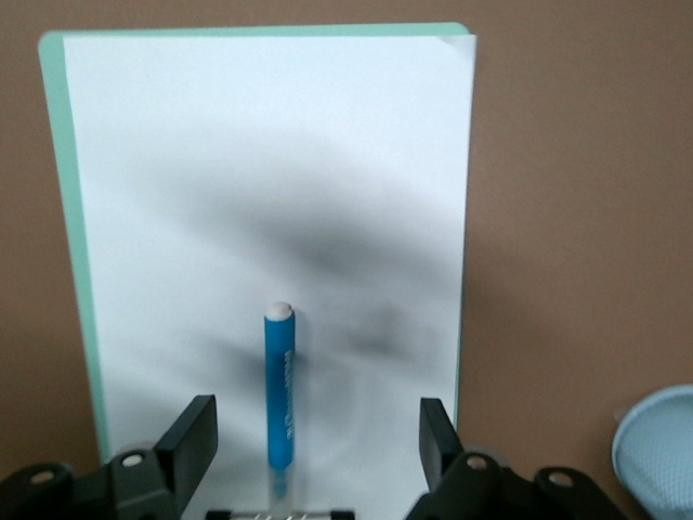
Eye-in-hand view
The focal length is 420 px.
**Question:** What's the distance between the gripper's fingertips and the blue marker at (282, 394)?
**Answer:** 0.079 meters

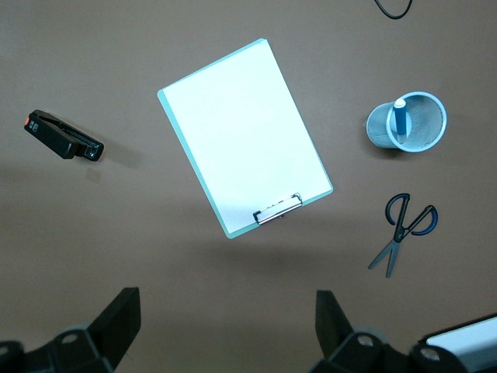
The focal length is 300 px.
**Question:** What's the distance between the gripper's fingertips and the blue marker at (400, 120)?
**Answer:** 0.425 meters

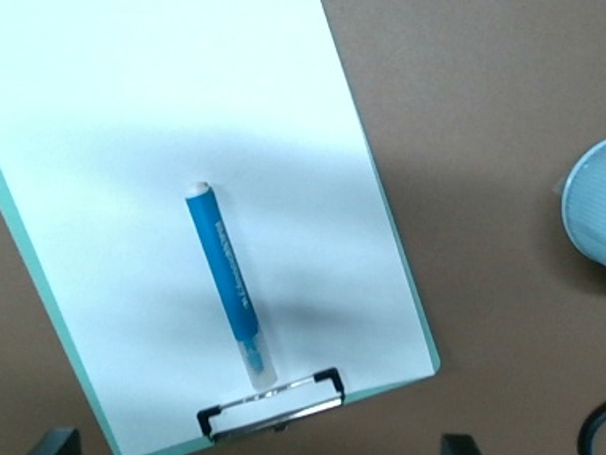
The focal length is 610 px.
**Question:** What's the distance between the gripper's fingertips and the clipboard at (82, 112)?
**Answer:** 0.259 meters

